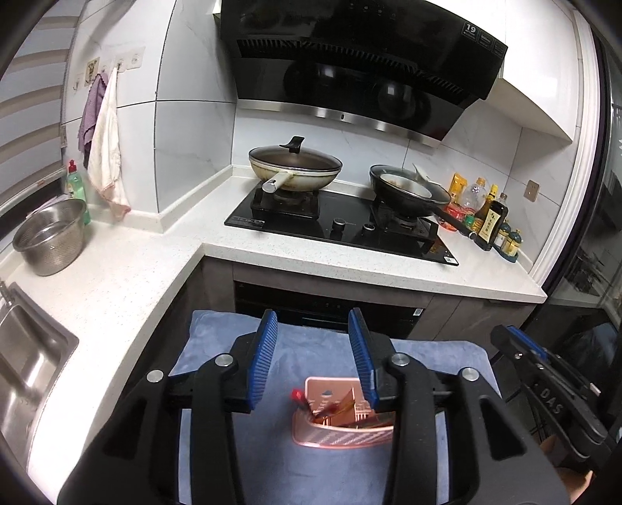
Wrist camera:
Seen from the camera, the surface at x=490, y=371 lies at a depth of 0.411 metres.
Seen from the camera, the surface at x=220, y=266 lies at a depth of 0.625 metres.
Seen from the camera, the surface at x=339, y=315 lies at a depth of 0.711 metres.
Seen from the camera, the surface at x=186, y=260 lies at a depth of 0.500 metres.
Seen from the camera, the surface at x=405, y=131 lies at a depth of 0.865 metres.
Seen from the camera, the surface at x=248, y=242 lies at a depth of 0.608 metres.
